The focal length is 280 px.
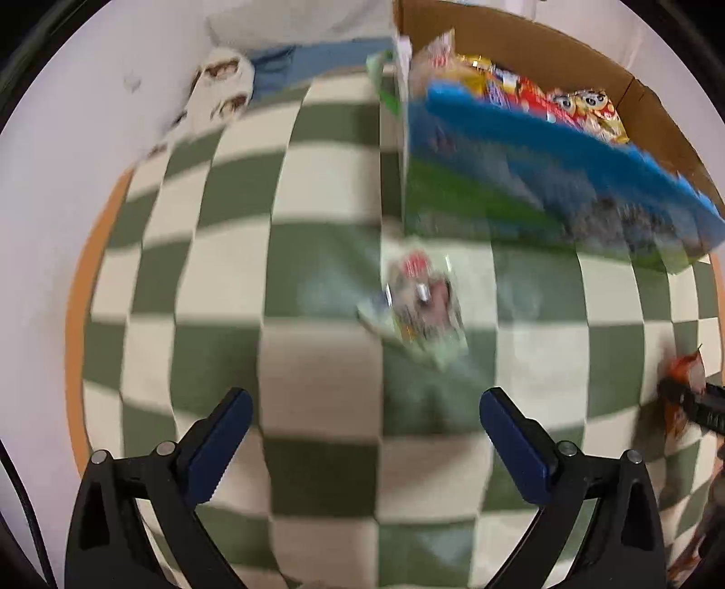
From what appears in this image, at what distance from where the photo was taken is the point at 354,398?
0.170 metres

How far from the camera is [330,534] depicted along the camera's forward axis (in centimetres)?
15.9

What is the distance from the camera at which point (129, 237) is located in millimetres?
218

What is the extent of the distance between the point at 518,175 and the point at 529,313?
0.325 ft

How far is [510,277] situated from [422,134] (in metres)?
0.121

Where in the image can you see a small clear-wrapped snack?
(417, 308)

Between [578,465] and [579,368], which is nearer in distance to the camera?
[578,465]

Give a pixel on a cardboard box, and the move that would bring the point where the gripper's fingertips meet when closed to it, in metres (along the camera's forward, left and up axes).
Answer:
(521, 190), offset (-0.008, -0.084, 0.097)

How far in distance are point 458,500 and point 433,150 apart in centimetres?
21.9

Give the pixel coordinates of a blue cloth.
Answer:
[317,57]

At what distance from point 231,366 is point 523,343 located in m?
0.203

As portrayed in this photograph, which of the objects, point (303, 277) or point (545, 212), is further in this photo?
point (303, 277)

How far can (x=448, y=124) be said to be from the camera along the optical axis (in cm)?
9.0

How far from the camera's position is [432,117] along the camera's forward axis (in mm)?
87

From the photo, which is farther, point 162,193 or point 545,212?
point 162,193

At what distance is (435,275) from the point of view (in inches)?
6.97

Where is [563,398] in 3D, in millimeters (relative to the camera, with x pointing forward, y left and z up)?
(157, -144, -66)

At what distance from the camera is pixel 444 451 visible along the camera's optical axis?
0.163 meters

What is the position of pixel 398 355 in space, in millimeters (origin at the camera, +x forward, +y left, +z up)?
(173, -21, -31)

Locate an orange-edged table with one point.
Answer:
[75,317]

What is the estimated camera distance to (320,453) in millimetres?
167
